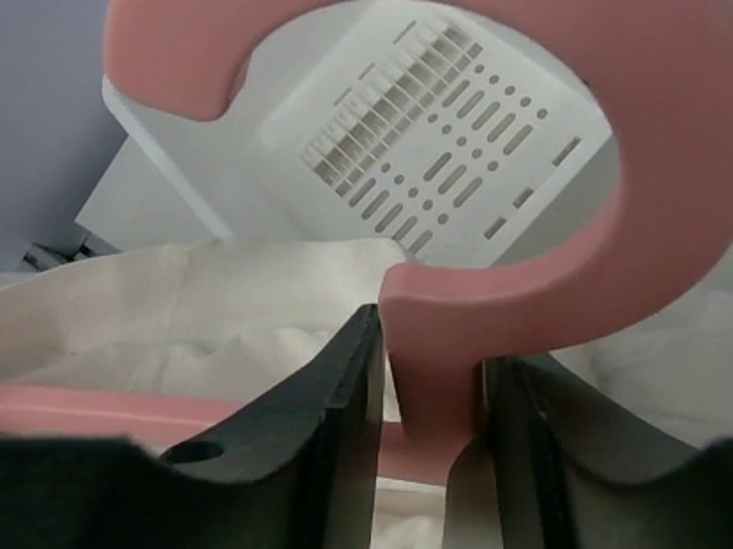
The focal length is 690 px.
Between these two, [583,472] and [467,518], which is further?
[467,518]

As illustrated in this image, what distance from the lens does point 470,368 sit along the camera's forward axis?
4.58 inches

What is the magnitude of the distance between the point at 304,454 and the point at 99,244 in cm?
71.0

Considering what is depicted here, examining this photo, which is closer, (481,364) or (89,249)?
(481,364)

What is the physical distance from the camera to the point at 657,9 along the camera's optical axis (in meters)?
0.06

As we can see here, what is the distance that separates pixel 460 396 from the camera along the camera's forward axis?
12.4 cm

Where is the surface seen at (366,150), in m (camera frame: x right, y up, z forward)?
(0.001, 0.106, 0.591)

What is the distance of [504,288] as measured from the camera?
10.2 centimetres

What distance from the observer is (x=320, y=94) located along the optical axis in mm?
633

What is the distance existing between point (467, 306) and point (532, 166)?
0.44m

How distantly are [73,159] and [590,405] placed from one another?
0.75 metres

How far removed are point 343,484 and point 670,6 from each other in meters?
0.07

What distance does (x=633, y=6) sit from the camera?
6.4 cm

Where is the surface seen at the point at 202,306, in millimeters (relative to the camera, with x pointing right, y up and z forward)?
(-48, -9, 214)

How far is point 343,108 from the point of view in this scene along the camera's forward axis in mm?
616

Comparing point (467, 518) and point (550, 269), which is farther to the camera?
point (467, 518)

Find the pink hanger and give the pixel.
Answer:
[647,34]

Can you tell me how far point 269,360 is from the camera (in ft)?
0.70
